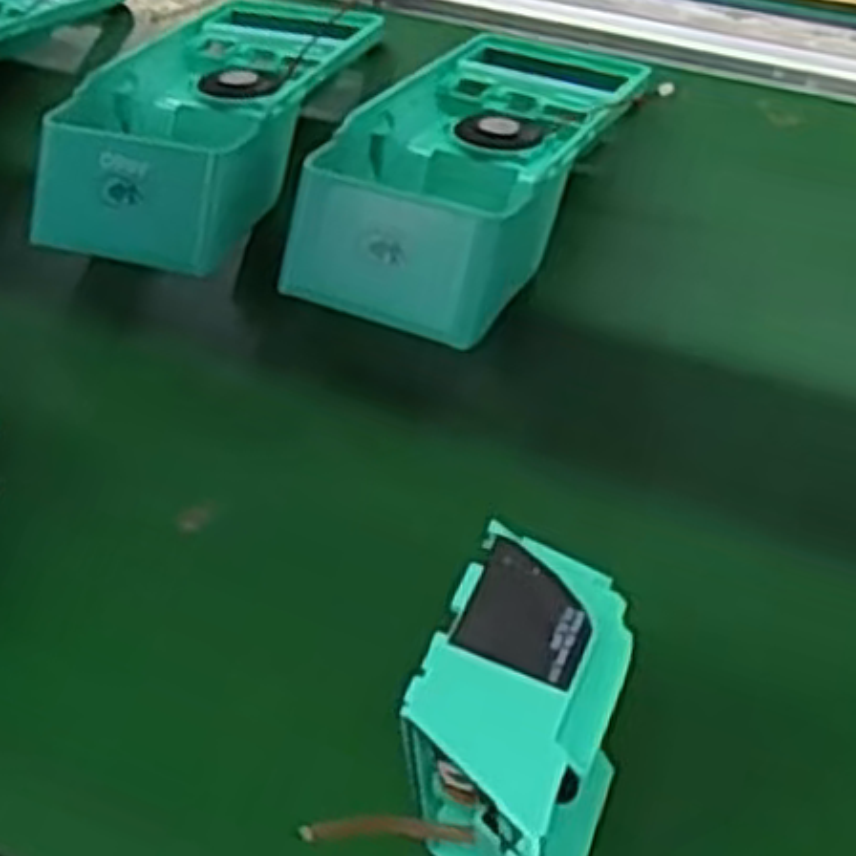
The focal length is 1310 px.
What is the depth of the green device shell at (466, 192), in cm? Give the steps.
Edge pixels: (280, 292), (651, 70)
Actual size ≈ 16.8 cm
Size in pixels = √((651 − 280)² + (292 − 70)²) = 432 px
Distance = focal length × actual size / size in pixels = 1310 × 16.8 / 432 = 50.9 cm
